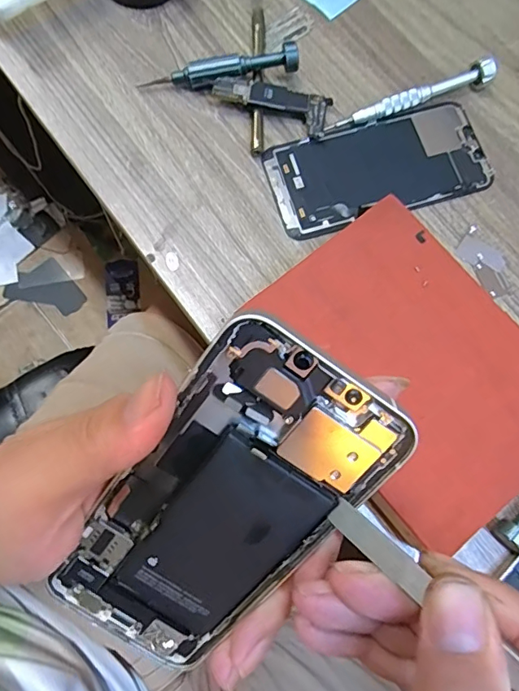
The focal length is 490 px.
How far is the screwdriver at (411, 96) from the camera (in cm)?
32.3
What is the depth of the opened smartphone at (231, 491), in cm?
17.3
